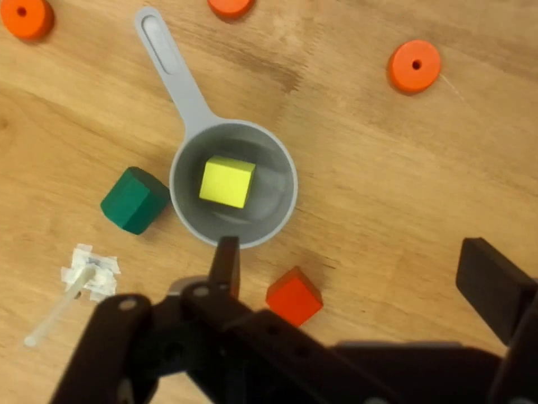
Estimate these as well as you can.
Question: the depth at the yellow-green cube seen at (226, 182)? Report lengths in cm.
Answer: That's 29.9 cm.

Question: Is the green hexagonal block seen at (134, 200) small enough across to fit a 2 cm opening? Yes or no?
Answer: No.

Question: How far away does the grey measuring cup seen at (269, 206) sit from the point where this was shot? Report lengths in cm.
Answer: Roughly 32.8 cm from the viewpoint.

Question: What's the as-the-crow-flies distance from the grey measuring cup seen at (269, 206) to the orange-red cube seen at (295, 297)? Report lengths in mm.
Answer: About 74 mm.

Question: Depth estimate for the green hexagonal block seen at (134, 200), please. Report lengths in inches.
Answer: Depth: 11.7 in.

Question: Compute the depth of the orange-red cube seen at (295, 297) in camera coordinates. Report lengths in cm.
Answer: Estimated at 30.9 cm.

